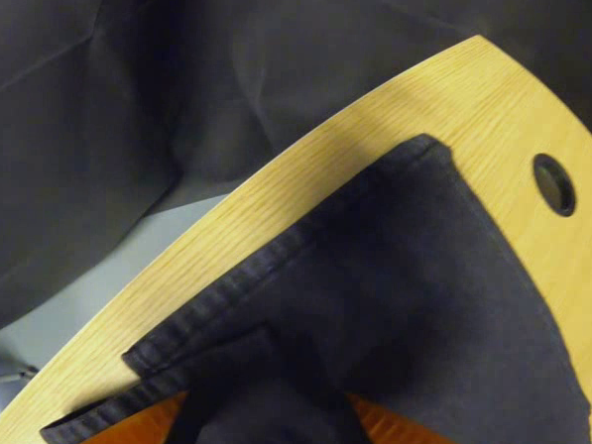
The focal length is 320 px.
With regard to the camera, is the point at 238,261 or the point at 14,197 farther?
the point at 14,197

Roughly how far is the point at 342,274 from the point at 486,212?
114mm

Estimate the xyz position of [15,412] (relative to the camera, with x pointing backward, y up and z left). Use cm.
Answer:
(-9.9, -12.4, 16.9)

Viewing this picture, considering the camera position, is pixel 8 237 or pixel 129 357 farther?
pixel 8 237

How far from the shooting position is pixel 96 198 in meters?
0.567

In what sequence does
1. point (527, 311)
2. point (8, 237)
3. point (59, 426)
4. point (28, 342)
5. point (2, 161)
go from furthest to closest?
point (28, 342) → point (8, 237) → point (2, 161) → point (527, 311) → point (59, 426)

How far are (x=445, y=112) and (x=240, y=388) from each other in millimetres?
232

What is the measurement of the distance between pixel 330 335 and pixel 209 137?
651 mm

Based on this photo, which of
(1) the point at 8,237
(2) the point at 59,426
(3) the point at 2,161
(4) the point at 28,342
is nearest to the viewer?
(2) the point at 59,426

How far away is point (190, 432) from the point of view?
0.103m

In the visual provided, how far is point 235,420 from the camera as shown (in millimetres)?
126

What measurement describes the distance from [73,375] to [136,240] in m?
0.854

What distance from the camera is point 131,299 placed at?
0.131 m

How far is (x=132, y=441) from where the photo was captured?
0.252 feet

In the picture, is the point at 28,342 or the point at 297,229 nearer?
the point at 297,229

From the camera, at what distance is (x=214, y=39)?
448 millimetres

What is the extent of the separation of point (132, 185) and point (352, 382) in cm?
64.7

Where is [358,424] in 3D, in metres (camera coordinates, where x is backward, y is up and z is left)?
(-0.106, -0.095, -0.029)

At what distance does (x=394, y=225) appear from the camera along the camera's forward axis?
0.546 ft

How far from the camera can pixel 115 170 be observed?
54.5 centimetres

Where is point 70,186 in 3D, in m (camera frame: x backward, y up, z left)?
(-0.477, 0.090, 0.408)

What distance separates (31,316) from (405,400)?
121.7 centimetres

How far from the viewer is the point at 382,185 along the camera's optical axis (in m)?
0.168
